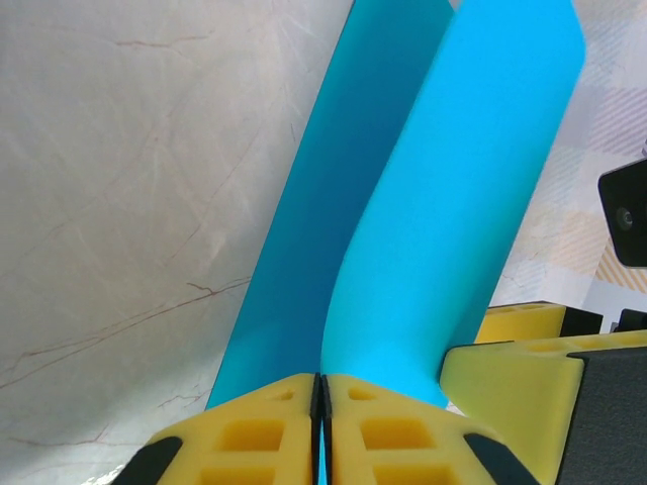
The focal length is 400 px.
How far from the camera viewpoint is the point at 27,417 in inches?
2.91

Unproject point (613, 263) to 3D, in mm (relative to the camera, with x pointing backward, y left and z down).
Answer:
(-546, -411, 27)

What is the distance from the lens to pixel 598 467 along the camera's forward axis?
9.9 centimetres

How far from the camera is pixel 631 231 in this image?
16.1 cm

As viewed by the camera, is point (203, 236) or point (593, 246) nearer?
point (203, 236)

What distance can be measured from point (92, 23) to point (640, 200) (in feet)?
0.617

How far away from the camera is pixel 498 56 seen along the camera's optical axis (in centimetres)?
10.7

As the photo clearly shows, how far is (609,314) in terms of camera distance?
0.555m

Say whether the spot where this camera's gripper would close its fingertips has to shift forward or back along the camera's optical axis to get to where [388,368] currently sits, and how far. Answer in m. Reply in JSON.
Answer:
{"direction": "forward", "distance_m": 0.020}

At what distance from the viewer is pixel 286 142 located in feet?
0.316

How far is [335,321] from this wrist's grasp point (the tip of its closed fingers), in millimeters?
17

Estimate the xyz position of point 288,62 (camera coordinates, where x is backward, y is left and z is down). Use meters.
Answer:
(-0.090, 0.007, -0.041)

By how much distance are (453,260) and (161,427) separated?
91mm

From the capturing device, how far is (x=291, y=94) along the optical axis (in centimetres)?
9.3

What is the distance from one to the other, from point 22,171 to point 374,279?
7.6 cm

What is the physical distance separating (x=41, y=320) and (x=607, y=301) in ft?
2.202

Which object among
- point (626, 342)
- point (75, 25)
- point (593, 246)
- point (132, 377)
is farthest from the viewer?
point (593, 246)

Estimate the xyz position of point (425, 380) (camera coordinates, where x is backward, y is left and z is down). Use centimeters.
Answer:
(-12.5, -3.4, 4.3)

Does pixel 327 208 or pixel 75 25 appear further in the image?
pixel 327 208

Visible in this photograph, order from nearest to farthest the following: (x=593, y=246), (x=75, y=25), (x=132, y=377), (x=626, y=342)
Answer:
1. (x=75, y=25)
2. (x=132, y=377)
3. (x=626, y=342)
4. (x=593, y=246)

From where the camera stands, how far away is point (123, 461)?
0.301 feet

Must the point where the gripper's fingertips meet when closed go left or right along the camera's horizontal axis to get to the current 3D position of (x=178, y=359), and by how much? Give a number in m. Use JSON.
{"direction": "left", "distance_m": 0.034}

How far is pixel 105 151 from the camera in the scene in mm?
69

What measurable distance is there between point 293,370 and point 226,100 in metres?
0.065

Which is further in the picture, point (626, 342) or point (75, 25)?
point (626, 342)

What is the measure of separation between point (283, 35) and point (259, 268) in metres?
0.055

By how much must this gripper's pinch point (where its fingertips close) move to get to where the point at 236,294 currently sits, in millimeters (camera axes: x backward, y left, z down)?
(-7, 21, -22)
